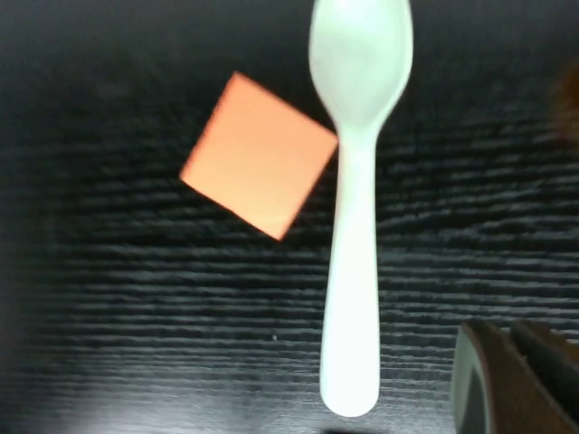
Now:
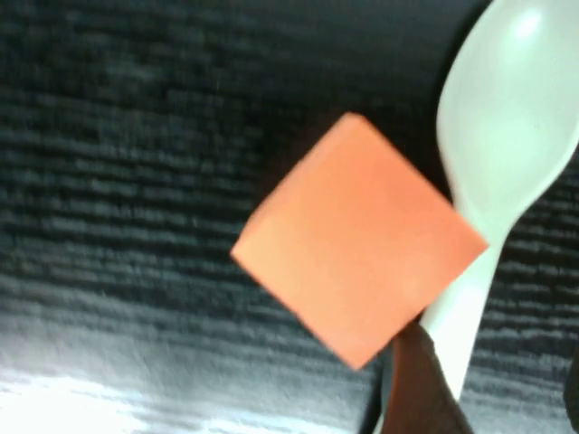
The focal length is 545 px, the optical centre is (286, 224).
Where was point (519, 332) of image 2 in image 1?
[417, 215]
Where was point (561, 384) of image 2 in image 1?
[461, 249]
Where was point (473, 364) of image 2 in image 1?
[390, 245]
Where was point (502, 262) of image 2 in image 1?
[389, 165]
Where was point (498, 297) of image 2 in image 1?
[393, 192]
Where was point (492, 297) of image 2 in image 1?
[387, 191]
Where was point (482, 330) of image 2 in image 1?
[389, 218]
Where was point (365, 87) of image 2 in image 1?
[267, 63]
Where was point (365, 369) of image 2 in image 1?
[314, 266]
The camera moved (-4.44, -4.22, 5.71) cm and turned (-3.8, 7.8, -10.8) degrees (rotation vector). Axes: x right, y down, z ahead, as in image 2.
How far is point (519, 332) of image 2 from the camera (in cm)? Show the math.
In image 1: (417, 215)
Lens distortion: small
Without the rotation = (417, 215) rotated by (3.8, -7.8, 10.8) degrees = (344, 197)
Disparity in x = 344 − 519 = -175 px
Pixels from centre = 344 − 286 = 58 px
Depth = (focal length × move right − pixels from centre × move ahead) ÷ disparity = (545 × (-4.44) − 58 × 5.71) ÷ (-175) = (-2419.8 − 331.18) ÷ (-175) = -2750.98 ÷ (-175) = 15.7 cm
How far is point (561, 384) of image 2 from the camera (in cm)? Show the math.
In image 1: (461, 249)
Lens distortion: small
Without the rotation = (461, 249) rotated by (3.8, -7.8, 10.8) degrees = (378, 237)
Disparity in x = 378 − 561 = -183 px
Pixels from centre = 378 − 286 = 92 px
Depth = (focal length × move right − pixels from centre × move ahead) ÷ disparity = (545 × (-4.44) − 92 × 5.71) ÷ (-183) = (-2419.8 − 525.32) ÷ (-183) = -2945.12 ÷ (-183) = 16.1 cm
